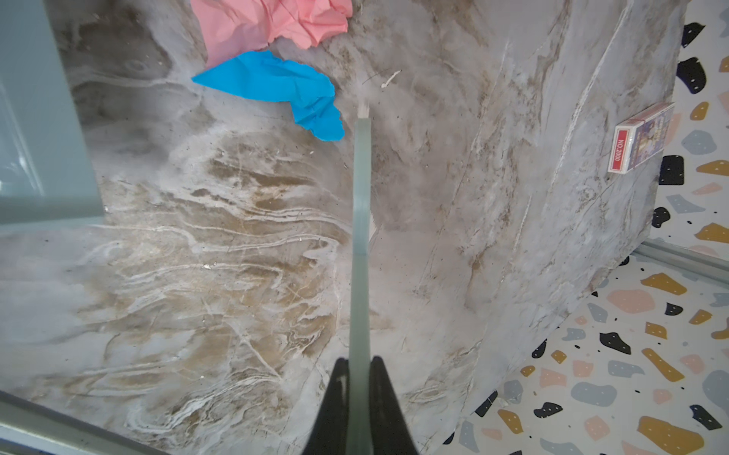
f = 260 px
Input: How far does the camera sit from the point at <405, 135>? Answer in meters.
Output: I'd say 0.207 meters.
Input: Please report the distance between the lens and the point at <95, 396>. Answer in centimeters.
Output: The camera is 17.5 centimeters from the point at <95, 396>.
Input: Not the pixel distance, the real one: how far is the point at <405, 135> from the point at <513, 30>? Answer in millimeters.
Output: They're about 128 millimeters apart.
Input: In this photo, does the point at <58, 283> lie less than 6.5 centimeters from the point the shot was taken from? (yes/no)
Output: no
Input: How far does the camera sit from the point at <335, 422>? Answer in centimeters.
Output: Roughly 6.2 centimeters from the viewpoint.
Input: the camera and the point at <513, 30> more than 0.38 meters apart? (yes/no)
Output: no
